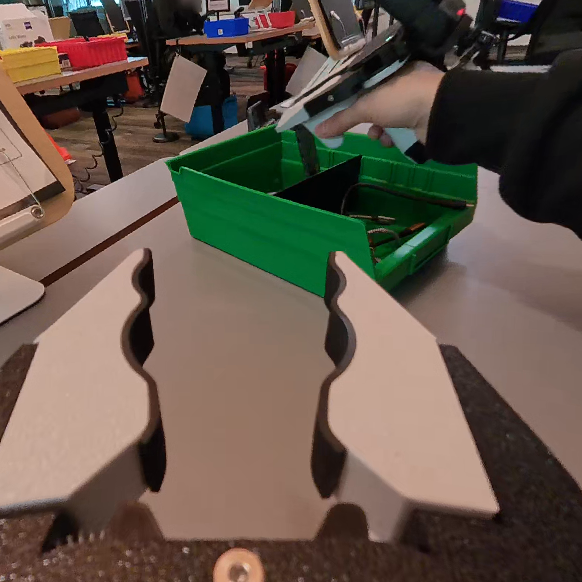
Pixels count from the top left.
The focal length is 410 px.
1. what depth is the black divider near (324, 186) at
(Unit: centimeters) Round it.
about 51 cm
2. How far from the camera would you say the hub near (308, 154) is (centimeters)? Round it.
about 54 cm
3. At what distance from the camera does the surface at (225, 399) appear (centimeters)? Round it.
about 31 cm
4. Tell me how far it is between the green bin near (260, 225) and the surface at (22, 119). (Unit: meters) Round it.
about 0.27 m
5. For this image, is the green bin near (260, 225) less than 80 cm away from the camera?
yes
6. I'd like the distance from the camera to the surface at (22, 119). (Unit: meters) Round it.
about 0.39 m
